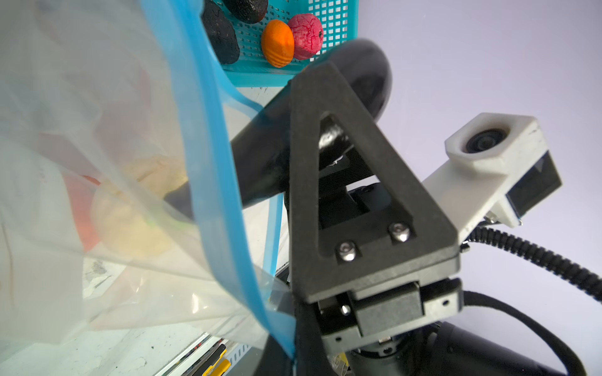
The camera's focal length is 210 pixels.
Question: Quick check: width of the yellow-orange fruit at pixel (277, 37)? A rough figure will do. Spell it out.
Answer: Six centimetres

